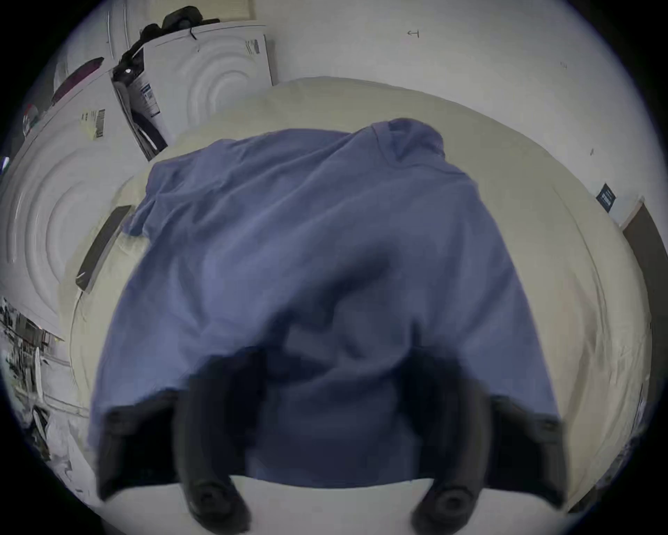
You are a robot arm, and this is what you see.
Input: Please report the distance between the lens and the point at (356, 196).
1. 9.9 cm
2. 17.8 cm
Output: 2
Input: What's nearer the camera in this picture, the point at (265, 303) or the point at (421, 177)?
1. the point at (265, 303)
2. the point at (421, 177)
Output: 1
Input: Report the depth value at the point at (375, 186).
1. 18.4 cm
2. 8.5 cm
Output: 1
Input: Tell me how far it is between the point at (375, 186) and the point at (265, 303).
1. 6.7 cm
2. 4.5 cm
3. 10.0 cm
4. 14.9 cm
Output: 4
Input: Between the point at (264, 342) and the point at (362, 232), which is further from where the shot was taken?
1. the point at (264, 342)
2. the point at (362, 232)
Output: 2
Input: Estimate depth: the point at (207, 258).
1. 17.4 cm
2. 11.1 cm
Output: 1
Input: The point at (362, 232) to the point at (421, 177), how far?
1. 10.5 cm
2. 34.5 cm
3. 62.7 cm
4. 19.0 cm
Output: 1
